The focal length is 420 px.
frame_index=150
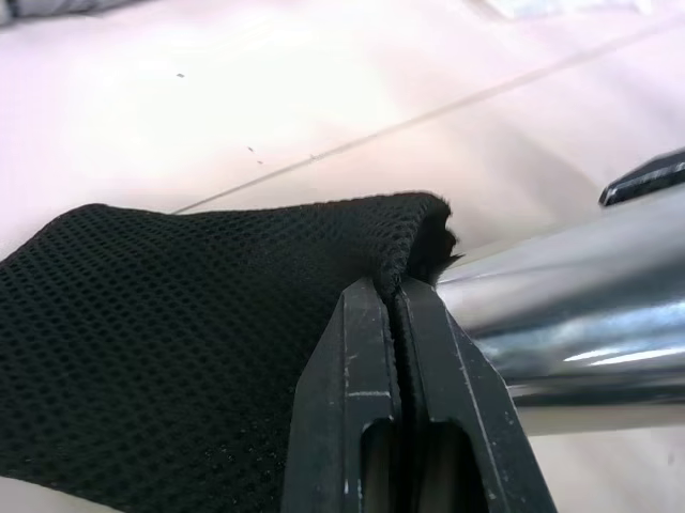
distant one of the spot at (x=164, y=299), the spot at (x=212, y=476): the spot at (x=164, y=299)
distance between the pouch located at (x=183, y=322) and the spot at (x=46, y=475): 1.8 inches
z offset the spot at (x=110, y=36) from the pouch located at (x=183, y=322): 4.8 inches
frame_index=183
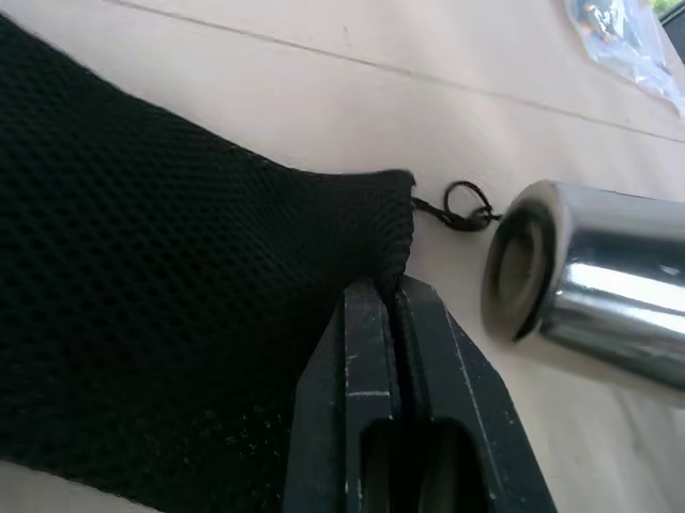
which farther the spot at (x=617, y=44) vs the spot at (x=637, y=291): the spot at (x=617, y=44)
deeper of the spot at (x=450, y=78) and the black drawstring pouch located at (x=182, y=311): the spot at (x=450, y=78)
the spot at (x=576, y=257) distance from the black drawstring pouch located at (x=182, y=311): 3.6 inches
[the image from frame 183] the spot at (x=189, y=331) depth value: 3.3 inches
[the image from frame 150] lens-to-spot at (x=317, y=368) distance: 2.5 inches
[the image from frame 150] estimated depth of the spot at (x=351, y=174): 8.2 inches
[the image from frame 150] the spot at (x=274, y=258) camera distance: 4.9 inches
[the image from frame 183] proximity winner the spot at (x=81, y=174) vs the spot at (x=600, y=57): the spot at (x=81, y=174)
